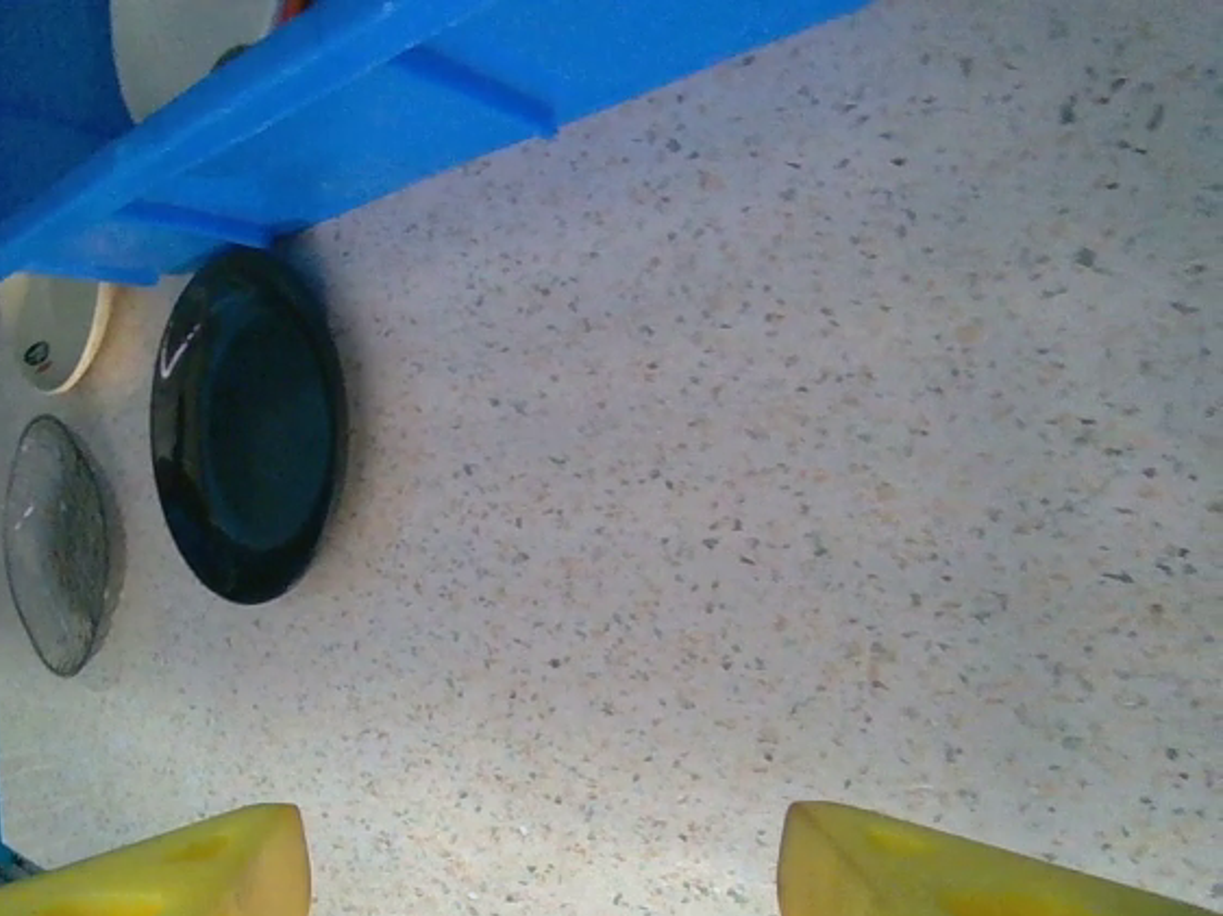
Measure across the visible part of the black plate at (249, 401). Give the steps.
Physical size: about 14.7 cm
Edge pixels: (248, 251), (248, 603)
Size in pixels = 603 - 251 = 352 px
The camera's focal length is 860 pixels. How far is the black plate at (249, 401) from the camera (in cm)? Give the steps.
Distance = focal length * physical size / size in pixels = 860 * 14.7 / 352 = 35.9 cm
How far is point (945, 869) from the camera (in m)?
0.07
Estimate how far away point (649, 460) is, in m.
0.25
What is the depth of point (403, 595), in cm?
32.8
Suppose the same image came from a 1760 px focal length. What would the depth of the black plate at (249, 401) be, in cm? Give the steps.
Distance = focal length * physical size / size in pixels = 1760 * 14.7 / 352 = 73.5 cm
